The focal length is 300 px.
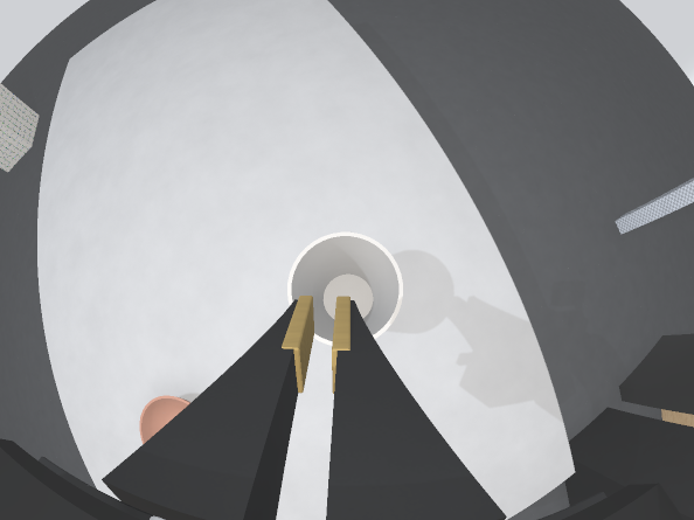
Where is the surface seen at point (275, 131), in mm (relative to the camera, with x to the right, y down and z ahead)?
(-92, -163, 352)

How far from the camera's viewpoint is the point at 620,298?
2.872 feet

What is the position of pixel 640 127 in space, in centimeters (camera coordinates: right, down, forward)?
(176.1, -77.5, 105.1)

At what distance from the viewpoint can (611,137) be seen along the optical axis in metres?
1.03

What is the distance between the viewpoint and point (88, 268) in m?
0.32

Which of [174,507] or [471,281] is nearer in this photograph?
[174,507]

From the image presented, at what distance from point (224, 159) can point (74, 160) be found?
1.134 feet

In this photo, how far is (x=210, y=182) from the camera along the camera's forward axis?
1.115 feet

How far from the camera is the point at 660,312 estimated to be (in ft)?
2.78

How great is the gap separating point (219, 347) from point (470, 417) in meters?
0.28

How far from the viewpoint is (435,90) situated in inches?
42.25

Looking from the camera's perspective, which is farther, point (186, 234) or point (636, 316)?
point (636, 316)

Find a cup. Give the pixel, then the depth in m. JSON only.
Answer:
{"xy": [347, 276], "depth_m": 0.308}

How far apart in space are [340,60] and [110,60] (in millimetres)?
553

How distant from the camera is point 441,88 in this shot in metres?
1.08

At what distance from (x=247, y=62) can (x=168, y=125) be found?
0.16m

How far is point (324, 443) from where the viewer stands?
27.7 cm

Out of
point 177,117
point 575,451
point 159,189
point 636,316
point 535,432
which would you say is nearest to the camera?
point 535,432
